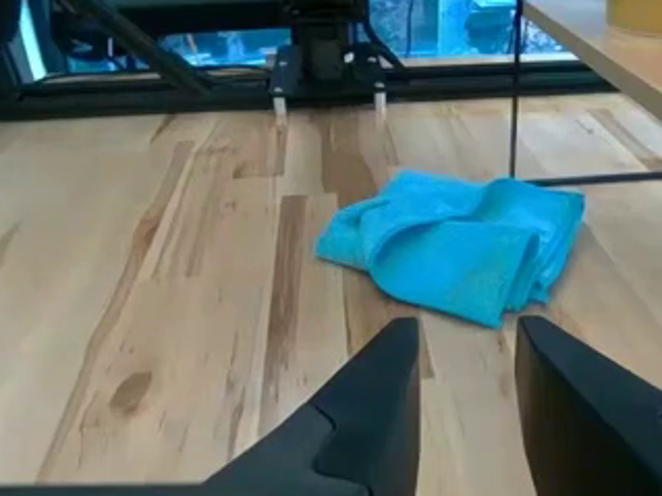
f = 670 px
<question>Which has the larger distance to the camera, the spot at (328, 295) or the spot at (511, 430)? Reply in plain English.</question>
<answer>The spot at (328, 295) is deeper.</answer>
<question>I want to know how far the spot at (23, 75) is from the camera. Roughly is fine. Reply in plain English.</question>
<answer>Looks like 31 inches.</answer>
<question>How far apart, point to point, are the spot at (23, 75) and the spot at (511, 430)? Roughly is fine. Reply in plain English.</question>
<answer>Just about 27 inches.</answer>
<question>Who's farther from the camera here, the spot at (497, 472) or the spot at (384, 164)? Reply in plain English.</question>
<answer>The farther one is the spot at (384, 164).</answer>
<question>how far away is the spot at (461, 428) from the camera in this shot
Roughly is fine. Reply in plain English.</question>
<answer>Close to 12 inches.</answer>
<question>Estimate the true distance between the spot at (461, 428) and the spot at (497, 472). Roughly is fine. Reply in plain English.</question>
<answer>Somewhere around 1 inch.</answer>
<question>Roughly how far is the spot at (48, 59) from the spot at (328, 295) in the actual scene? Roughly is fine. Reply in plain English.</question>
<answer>~23 inches</answer>
